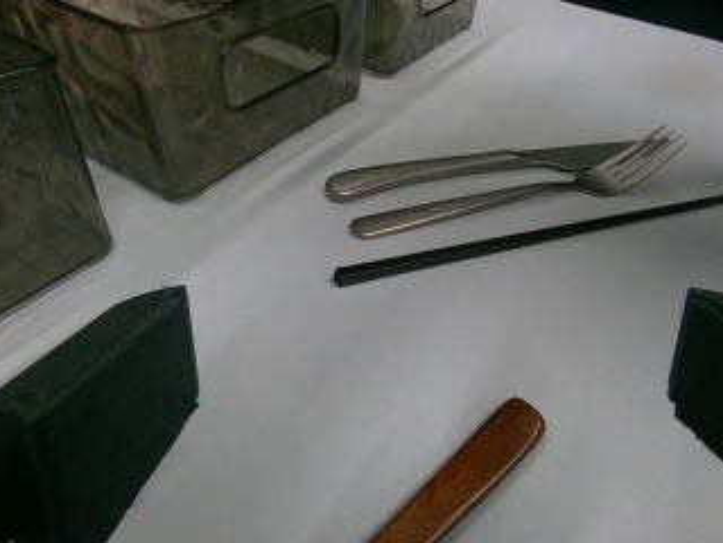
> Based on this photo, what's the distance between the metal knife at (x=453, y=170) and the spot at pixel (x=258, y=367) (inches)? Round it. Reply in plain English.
Best guess: 6 in.
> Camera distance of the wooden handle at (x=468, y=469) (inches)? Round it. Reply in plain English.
The wooden handle at (x=468, y=469) sits about 6 in away.
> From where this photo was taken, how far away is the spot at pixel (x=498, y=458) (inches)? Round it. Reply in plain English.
Close to 6 in.
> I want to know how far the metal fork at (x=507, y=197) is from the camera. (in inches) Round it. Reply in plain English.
Roughly 10 in.
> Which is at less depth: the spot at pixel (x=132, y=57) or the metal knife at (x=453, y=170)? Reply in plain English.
That's the spot at pixel (x=132, y=57).
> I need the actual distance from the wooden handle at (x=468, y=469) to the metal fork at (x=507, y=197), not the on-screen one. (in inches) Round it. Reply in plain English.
They're about 6 in apart.
